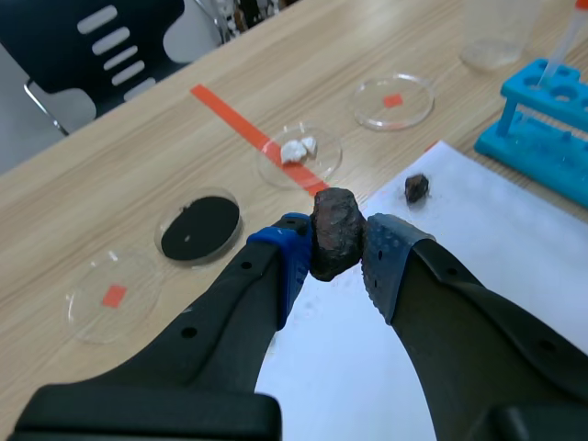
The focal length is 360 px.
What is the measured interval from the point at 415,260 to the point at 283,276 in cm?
4.3

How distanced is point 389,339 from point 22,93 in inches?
46.47

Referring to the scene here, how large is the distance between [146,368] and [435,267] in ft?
0.25

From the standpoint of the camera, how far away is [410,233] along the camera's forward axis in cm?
12.0

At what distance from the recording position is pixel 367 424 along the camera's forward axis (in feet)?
0.77

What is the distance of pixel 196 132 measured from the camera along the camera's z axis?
0.45m

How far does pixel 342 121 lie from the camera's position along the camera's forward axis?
15.98 inches

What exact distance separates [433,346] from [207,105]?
449mm

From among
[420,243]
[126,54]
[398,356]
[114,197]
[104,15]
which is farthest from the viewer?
[126,54]

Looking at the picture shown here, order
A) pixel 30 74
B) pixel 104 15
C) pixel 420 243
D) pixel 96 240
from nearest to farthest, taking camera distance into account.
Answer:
pixel 420 243, pixel 96 240, pixel 30 74, pixel 104 15

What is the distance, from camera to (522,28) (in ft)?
1.24

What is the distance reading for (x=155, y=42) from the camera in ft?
3.40

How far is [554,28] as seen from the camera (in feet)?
1.40

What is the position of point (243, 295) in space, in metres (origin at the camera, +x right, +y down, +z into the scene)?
(-0.014, 0.017, 0.091)

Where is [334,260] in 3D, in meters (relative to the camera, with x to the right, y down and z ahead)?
(0.015, 0.013, 0.144)

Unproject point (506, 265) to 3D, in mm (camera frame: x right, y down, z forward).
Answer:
(161, 30, 276)

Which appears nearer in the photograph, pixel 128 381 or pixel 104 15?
pixel 128 381

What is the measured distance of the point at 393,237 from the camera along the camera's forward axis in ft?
0.40

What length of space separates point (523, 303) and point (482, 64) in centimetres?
29.0

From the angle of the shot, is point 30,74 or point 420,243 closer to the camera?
point 420,243

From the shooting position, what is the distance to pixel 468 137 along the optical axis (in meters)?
0.36

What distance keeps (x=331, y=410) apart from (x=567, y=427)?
219mm

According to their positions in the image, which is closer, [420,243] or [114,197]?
[420,243]
